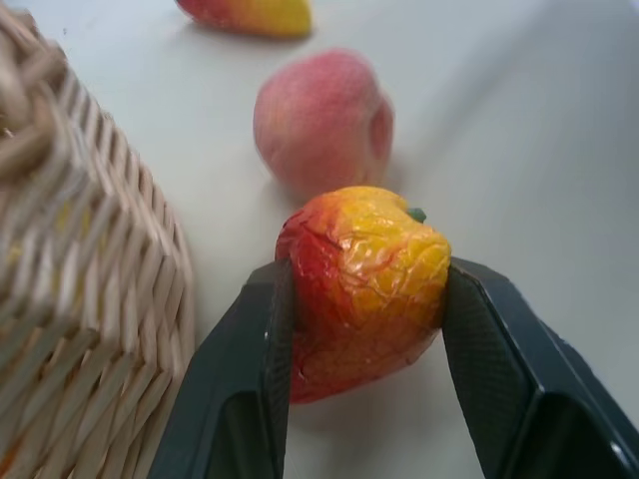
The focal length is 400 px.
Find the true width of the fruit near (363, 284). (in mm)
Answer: 34mm
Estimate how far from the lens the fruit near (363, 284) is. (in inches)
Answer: 3.3in
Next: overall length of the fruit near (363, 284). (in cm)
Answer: 4.9cm
